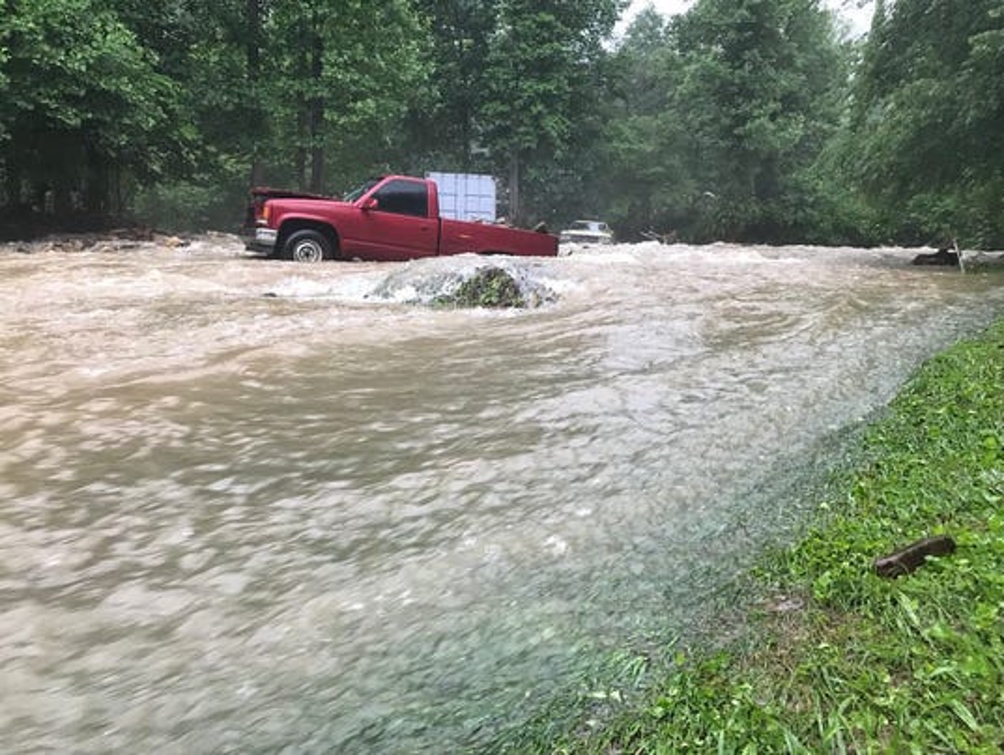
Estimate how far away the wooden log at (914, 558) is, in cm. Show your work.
Endpoints: (875, 574), (953, 538)
Actual size ≈ 30.4 cm
Apparent size = √((953 − 875)² + (574 − 538)²) = 86 px
Focal length ≈ 810 px
Depth = focal length × actual size / apparent size = 810 × 30.4 / 86 = 286.3 cm
